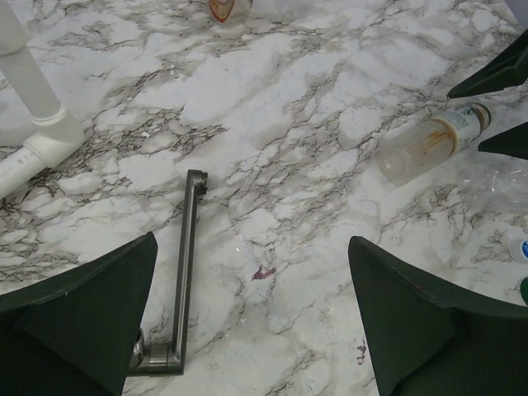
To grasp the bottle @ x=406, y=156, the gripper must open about 5.3 centimeters.
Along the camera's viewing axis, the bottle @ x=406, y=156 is 36.9 centimeters out.
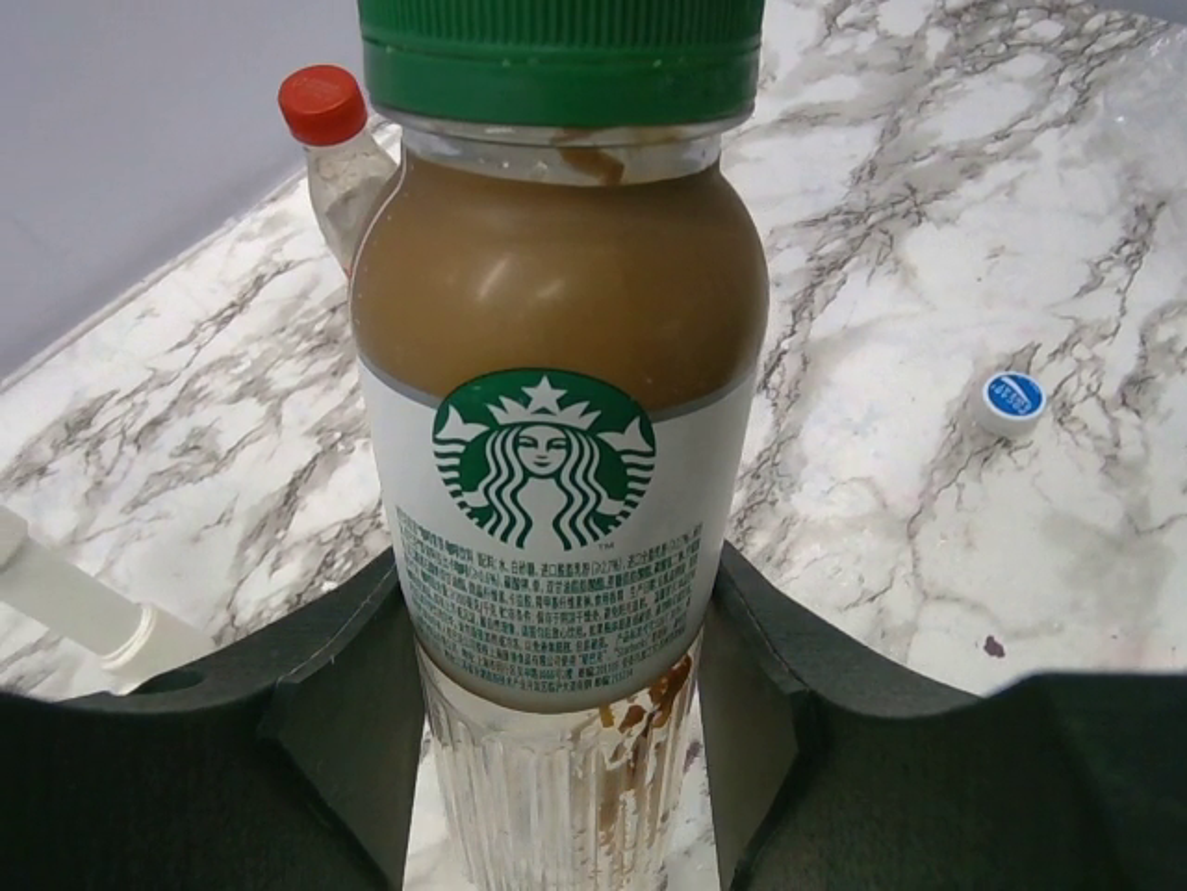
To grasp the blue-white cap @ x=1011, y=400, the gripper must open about 3.2 centimeters.
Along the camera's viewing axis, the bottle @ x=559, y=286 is 7.3 centimeters out.
